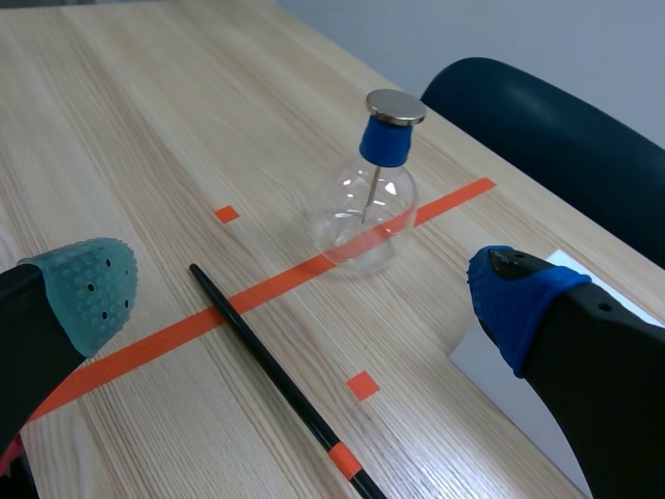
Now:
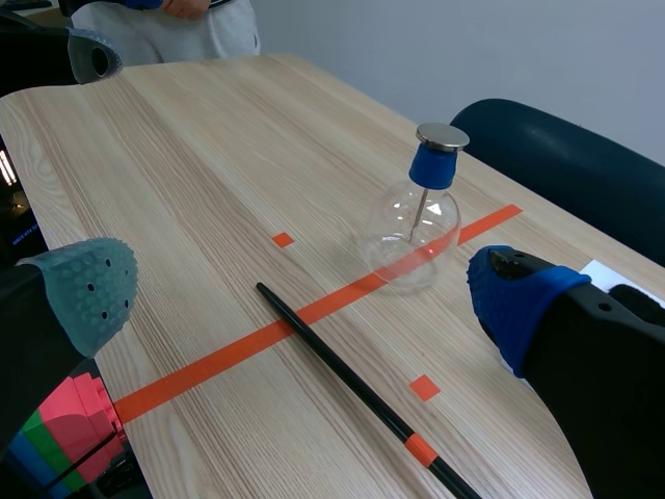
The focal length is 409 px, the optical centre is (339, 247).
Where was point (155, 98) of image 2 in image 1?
[101, 45]
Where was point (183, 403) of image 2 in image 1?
[91, 402]
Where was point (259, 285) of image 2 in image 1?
[192, 267]
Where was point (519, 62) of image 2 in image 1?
[513, 16]
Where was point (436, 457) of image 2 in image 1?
[359, 470]
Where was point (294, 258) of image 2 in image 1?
[237, 235]
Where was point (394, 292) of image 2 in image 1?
[343, 276]
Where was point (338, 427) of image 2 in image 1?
[262, 430]
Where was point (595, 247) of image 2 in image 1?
[569, 229]
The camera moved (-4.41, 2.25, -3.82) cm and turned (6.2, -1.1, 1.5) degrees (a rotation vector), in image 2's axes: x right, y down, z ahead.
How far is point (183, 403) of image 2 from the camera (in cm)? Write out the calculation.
Same point in image 1: (91, 402)
Lens distortion: small
Without the rotation = (91, 402) rotated by (-6.2, 1.1, -1.5) degrees = (95, 460)
Parallax in x = 95 - 183 = -88 px
Pixels from centre = 95 - 339 = -244 px
Depth = (focal length · move right - pixels from centre · move ahead) / parallax = (409 · (-4.41) - (-244) · (-3.82)) / (-88) = (-1803.69 - 932.08) / (-88) = -2735.77 / (-88) = 31.1 cm
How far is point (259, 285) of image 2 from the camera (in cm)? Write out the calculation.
Same point in image 1: (192, 267)
Lens distortion: small
Without the rotation = (192, 267) rotated by (-6.2, 1.1, -1.5) degrees = (200, 315)
Parallax in x = 200 - 259 = -59 px
Pixels from centre = 200 - 339 = -139 px
Depth = (focal length · move right - pixels from centre · move ahead) / parallax = (409 · (-4.41) - (-139) · (-3.82)) / (-59) = (-1803.69 - 530.98) / (-59) = -2334.67 / (-59) = 39.6 cm
